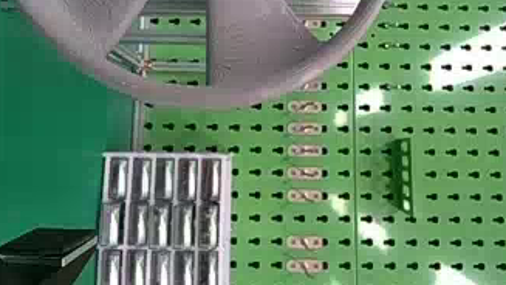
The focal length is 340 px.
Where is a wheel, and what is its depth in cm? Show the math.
Location: (235, 13)
Edges: (22, 10), (378, 10)
Size in the image = 378 − 22 = 356 px
Real size ≈ 23.7 cm
Distance = focal length × real size / size in the image = 340 × 23.7 / 356 = 22.6 cm
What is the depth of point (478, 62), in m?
0.793
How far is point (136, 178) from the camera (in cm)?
60.5
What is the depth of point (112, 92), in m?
0.647
